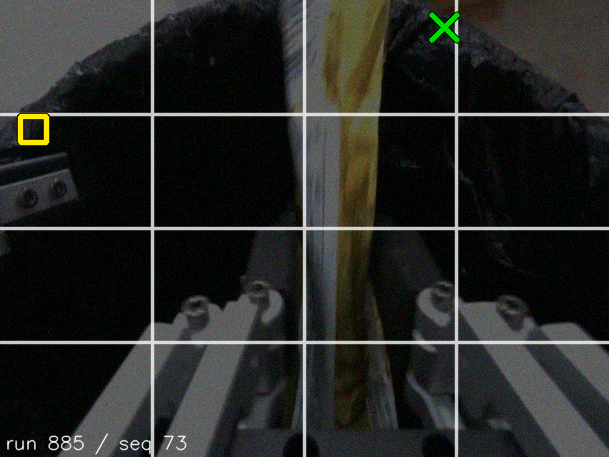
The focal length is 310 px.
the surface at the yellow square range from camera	125 millimetres
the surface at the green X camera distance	142 millimetres
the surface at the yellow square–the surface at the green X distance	181 millimetres
